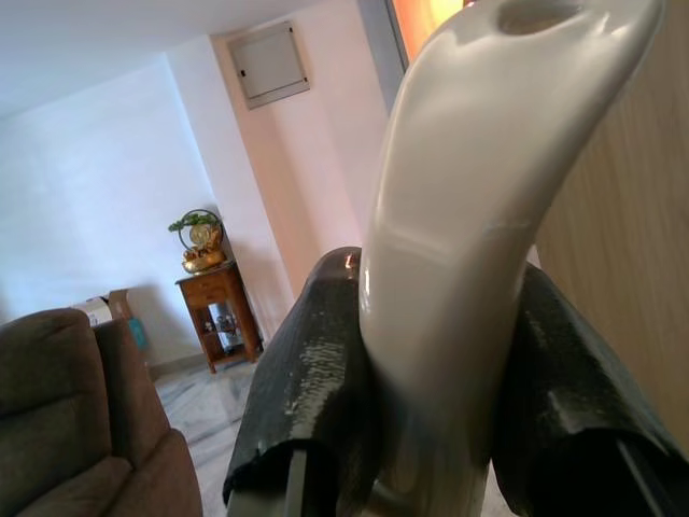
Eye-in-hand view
Say how far the spot at <413, 452> is from the spot at <634, 242>. Report lengths in mm. A rough figure will do. ~1162 millimeters
Which one is closer to the lens, the spot at <413, 452> or the spot at <634, 242>, in this image? the spot at <413, 452>
Which sits further from the lens, the spot at <643, 333> or the spot at <388, 461>? the spot at <643, 333>
how far away is the spot at <401, 411> from the camera in this shot
Report lengths in mm. A rough figure will do. ~62 millimeters
